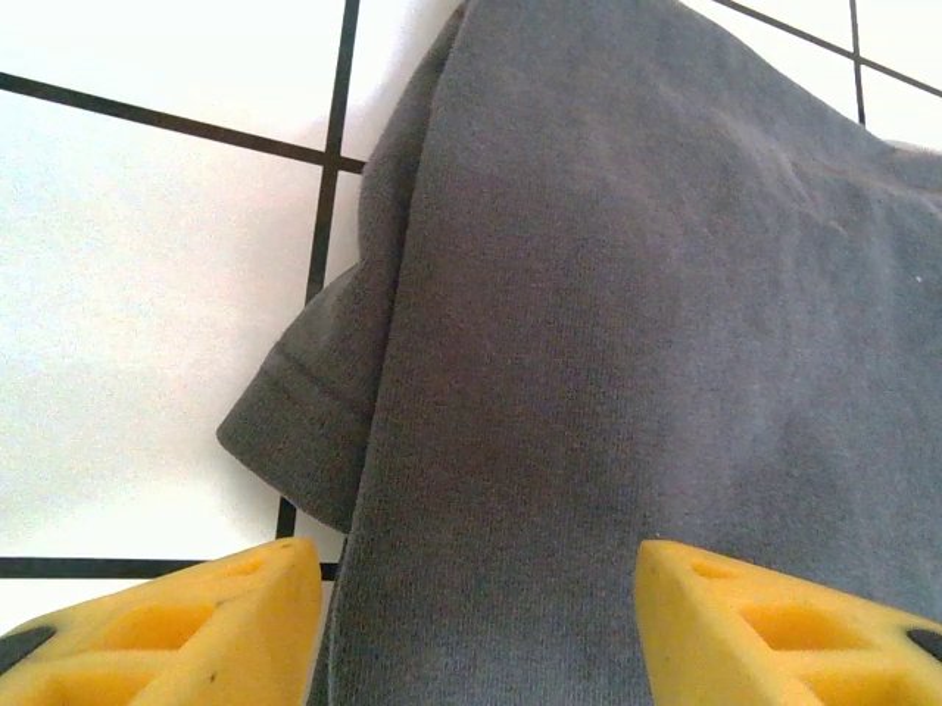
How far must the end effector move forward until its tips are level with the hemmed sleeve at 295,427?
1.3in
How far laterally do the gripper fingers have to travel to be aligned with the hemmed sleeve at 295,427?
1.5in to the left
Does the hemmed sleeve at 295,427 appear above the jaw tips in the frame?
yes
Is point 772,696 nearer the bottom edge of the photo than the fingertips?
yes
